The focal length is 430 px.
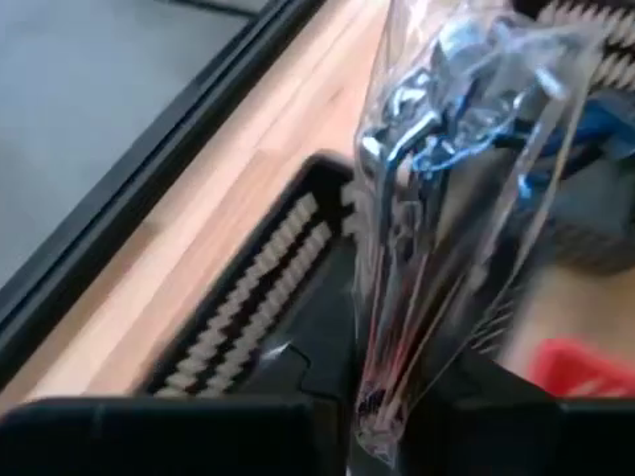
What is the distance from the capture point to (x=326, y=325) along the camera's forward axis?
0.086 meters

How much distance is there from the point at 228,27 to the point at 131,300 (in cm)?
199.7

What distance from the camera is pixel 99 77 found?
1932 millimetres

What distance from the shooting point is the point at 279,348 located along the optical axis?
208mm

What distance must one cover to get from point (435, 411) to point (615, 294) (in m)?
0.190

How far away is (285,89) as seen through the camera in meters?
0.321

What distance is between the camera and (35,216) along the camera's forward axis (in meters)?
1.573

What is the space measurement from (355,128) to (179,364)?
7.37 inches

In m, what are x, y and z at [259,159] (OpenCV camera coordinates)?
(-0.039, -0.053, 0.290)

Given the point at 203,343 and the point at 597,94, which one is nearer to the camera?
the point at 203,343

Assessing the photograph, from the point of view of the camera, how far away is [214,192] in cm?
28.2

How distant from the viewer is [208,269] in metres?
0.252

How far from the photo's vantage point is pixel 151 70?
74.32 inches

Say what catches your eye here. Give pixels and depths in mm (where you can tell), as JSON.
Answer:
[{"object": "razor packet", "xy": [379, 377], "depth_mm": 74}, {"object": "dark blue razor", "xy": [442, 158]}]

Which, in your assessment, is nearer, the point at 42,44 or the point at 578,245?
the point at 578,245

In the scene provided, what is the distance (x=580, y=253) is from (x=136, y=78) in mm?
2037

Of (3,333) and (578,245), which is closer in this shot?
(578,245)

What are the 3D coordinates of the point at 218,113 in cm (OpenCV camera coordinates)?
(-7.0, -8.9, 30.8)
